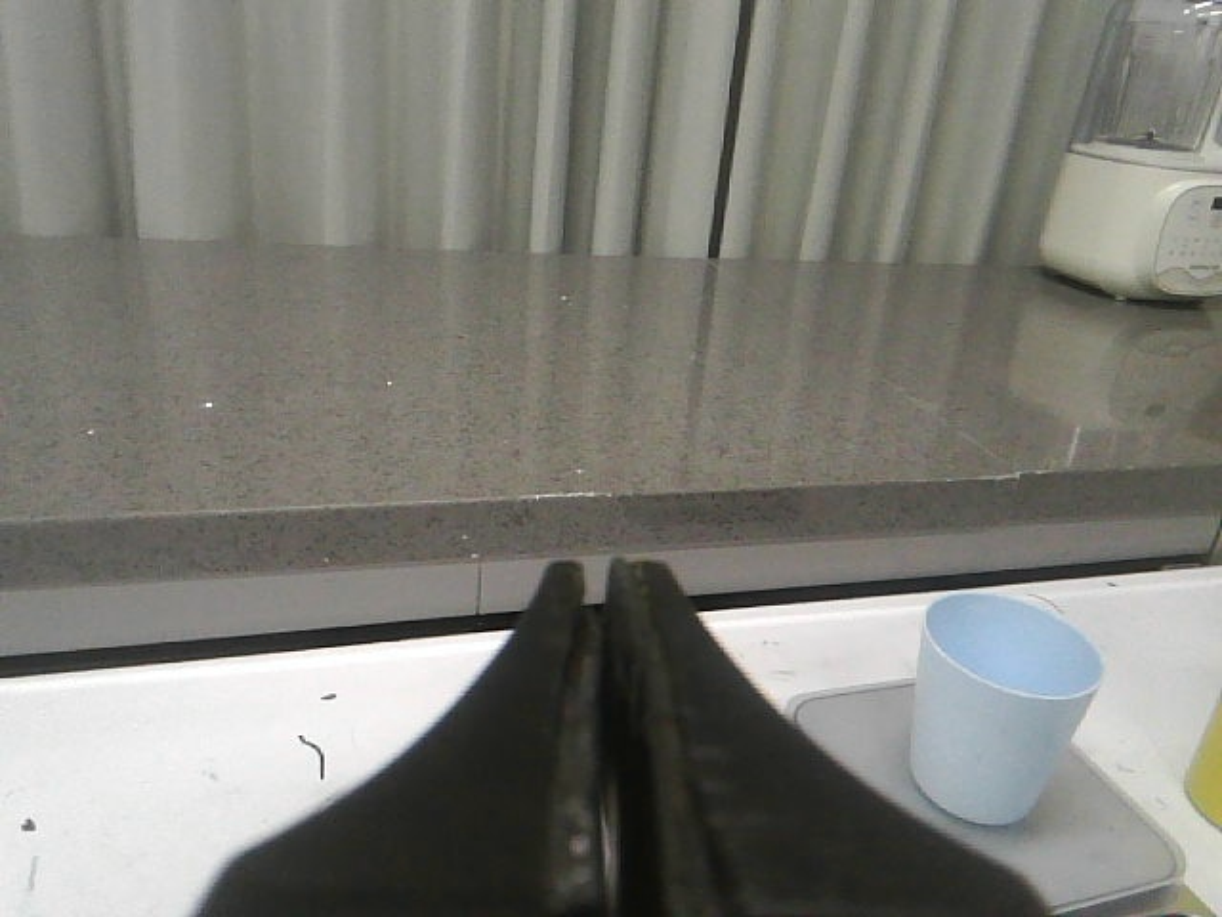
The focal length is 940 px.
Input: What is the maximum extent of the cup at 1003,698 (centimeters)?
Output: Around 10.1 cm, longest side.
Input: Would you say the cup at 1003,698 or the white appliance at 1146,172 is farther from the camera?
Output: The white appliance, by depth.
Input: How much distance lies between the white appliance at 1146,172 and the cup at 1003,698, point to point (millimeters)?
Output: Around 951 mm, point to point.
